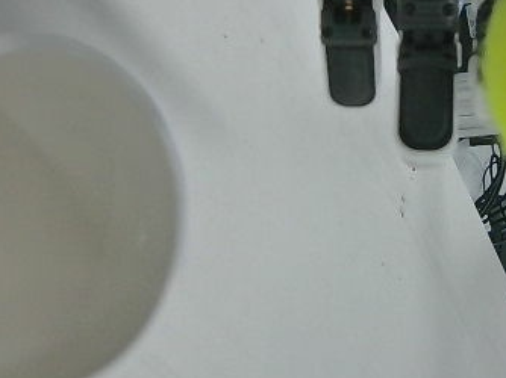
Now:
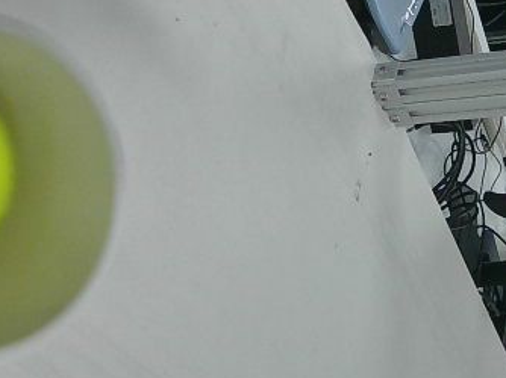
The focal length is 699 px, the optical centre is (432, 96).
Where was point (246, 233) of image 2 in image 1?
[295, 252]
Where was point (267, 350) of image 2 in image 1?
[317, 371]
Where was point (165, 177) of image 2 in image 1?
[217, 197]
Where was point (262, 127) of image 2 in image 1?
[310, 144]
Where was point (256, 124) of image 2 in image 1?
[304, 141]
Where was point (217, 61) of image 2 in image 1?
[266, 78]
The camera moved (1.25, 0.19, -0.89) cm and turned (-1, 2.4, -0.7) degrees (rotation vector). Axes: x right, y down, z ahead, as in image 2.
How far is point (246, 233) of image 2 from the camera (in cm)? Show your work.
In image 1: (295, 252)
Lens distortion: small
Without the rotation = (295, 252) rotated by (1, -2.4, 0.7) degrees = (263, 239)
Parallax in x = 263 - 246 = 17 px
Pixels from centre = 263 - 432 = -169 px
Depth = (focal length * move right - pixels from centre * move ahead) / parallax = (699 * 1.25 - (-169) * (-0.89)) / 17 = (873.75 - 150.41) / 17 = 723.34 / 17 = 42.5 cm
